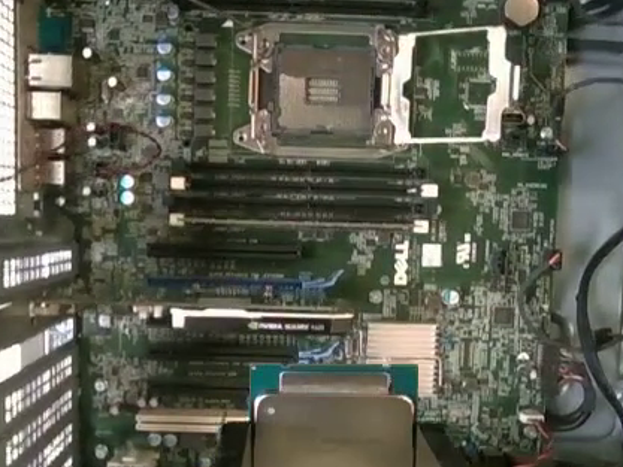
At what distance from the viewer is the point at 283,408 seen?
0.156 metres

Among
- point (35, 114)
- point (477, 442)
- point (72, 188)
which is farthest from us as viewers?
point (477, 442)

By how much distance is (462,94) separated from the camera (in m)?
0.360

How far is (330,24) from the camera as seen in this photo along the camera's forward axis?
1.155 feet

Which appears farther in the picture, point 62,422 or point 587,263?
point 587,263

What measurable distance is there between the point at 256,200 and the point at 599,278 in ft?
0.744

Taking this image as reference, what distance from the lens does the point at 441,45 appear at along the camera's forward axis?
35.7 cm

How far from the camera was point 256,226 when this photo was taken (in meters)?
0.353

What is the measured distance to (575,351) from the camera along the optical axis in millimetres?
364

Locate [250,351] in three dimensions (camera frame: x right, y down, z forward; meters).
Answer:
(-0.037, 0.072, 0.354)

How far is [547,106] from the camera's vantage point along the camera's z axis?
1.192ft

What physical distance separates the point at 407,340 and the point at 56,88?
9.67 inches

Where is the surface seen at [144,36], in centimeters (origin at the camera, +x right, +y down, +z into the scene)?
(-9.8, -11.5, 34.7)

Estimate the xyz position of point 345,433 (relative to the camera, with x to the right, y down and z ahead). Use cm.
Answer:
(0.9, 5.4, 15.6)

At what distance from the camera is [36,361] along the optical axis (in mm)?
289

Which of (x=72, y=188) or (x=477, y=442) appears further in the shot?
(x=477, y=442)

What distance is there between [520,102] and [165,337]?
0.840 feet

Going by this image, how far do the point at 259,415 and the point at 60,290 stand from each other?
0.661 ft

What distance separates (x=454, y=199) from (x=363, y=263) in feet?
0.221

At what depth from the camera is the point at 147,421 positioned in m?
0.340

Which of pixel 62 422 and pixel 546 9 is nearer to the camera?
pixel 62 422

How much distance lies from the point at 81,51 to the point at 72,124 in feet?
0.147

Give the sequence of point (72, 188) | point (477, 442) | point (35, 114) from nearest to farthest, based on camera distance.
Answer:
point (35, 114), point (72, 188), point (477, 442)
